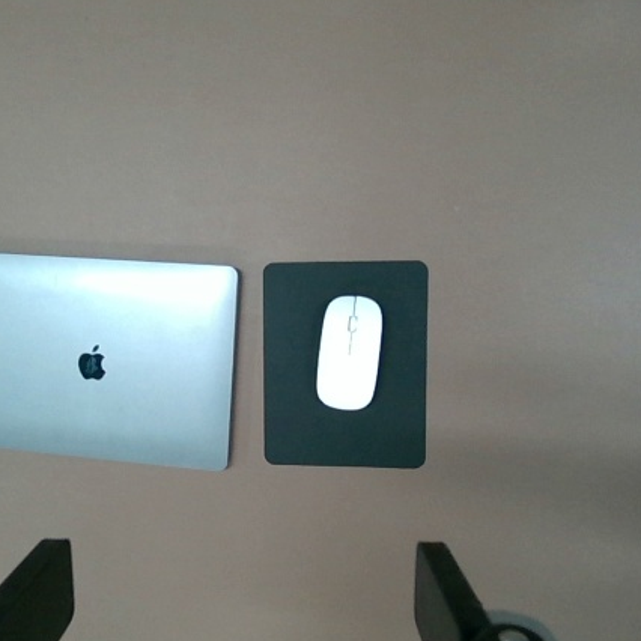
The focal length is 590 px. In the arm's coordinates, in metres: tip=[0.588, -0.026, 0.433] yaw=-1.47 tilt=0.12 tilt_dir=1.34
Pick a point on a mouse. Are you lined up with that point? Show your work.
Mouse: at (351, 343)
Going straight down, the gripper lands at: (319, 392)
Error right in the picture: about 0.032 m
Error up in the picture: about 0.048 m
Picture right, in the arm's axes = (cos(yaw), sin(yaw)) = (cos(-1.47), sin(-1.47)) = (0.101, -0.995)
Picture up, in the arm's axes = (-sin(yaw), cos(yaw)) = (0.995, 0.101)
Move = error right * picture right + error up * picture up = 0.032 * (0.101, -0.995) + 0.048 * (0.995, 0.101) = (0.051, -0.027) m
New position = tip + move = (0.588, -0.026) + (0.051, -0.027) = (0.639, -0.053) m
Length of the move = sqrt(0.051^2 + (-0.027)^2) = 0.058 m
Lined up (within 0.02 m)? 0.058 >= 0.02, so no
